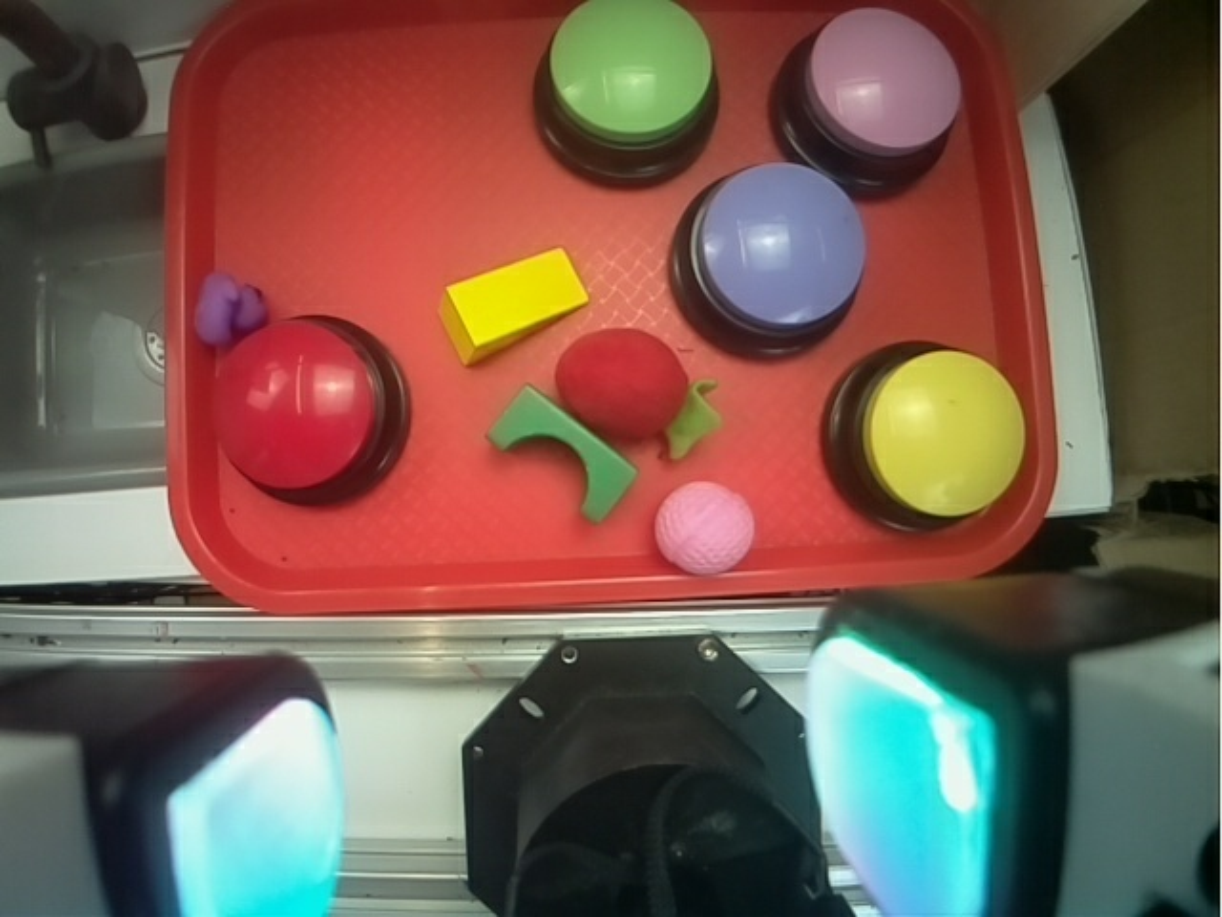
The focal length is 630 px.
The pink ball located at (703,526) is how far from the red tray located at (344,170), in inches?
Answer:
9.3
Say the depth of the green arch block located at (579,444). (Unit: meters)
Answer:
0.264
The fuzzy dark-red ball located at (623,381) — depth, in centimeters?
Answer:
25.5
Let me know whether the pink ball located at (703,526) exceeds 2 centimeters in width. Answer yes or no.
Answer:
Yes
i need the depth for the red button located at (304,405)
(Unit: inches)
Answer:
10.1
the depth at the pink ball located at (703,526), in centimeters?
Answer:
26.1
